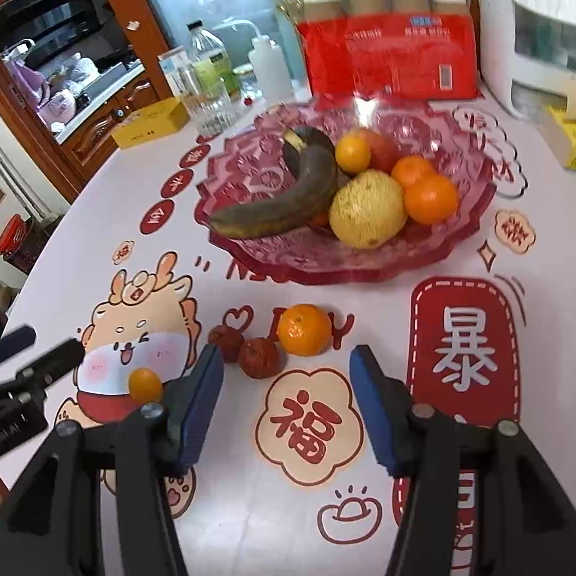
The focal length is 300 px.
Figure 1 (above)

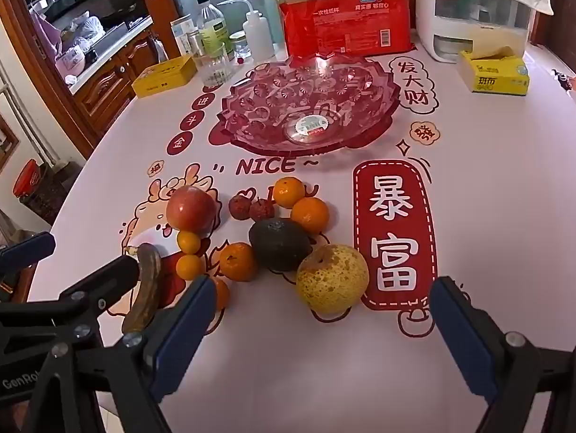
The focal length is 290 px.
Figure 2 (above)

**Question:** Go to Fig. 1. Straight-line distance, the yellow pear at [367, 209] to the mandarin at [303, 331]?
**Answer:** approx. 103 millimetres

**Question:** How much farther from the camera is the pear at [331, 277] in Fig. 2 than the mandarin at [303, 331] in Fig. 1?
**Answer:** 37 millimetres

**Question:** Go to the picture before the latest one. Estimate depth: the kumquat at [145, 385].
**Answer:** approx. 226 millimetres

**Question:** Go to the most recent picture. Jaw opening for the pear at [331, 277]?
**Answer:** approx. 68 millimetres

